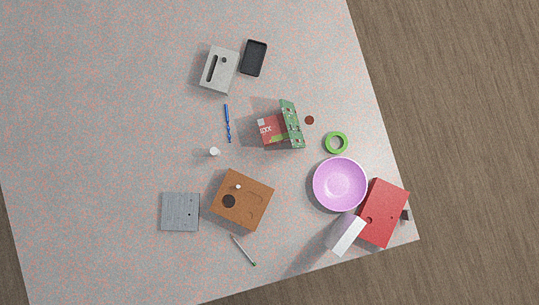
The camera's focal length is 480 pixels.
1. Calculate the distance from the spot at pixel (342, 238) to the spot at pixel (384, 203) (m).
About 0.180 m
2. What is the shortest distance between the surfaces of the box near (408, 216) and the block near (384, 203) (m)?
About 0.007 m
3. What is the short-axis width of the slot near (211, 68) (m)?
About 0.012 m
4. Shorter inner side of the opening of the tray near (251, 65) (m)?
About 0.042 m
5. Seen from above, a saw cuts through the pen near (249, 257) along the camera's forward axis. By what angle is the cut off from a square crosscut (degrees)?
About 51°
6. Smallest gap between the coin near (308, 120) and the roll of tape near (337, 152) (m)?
About 0.043 m
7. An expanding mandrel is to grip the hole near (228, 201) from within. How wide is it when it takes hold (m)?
About 0.030 m
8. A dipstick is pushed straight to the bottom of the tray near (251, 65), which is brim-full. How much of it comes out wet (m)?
About 0.012 m
